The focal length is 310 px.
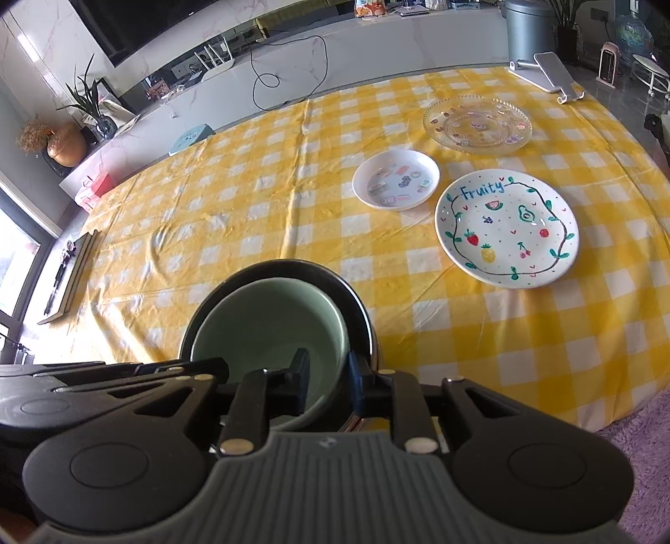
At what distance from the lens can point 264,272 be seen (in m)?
0.18

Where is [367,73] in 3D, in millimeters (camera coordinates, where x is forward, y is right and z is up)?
(1259, 180, 998)

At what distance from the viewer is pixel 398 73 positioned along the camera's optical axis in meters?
1.25

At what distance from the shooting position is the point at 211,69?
1.30 m

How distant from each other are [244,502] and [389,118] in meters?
0.46

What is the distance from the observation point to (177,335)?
31.9cm

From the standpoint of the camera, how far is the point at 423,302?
0.826 feet

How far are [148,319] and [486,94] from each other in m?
0.58

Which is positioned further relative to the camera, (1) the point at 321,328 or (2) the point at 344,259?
(2) the point at 344,259

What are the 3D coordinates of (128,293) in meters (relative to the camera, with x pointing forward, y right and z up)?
(0.391, -0.294, -0.016)

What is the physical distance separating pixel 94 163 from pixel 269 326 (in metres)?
2.25

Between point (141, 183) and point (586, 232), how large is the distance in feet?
2.52

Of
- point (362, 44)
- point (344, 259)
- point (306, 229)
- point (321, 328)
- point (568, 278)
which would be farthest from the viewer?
point (362, 44)

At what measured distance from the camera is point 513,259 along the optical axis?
23.7 cm

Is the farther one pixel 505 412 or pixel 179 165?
pixel 179 165

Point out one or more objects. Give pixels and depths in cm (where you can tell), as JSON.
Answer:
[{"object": "clear glass plate", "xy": [478, 124]}, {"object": "purple rug", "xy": [645, 440]}, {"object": "phone stand", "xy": [549, 75], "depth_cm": 31.4}, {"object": "black bowl", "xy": [293, 266], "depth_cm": 17.4}, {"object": "small white sticker dish", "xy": [396, 180], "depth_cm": 32.7}, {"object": "pale green bowl", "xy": [272, 322], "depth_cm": 17.6}]

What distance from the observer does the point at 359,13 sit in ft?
3.67

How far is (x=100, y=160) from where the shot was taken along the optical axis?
1.56 m
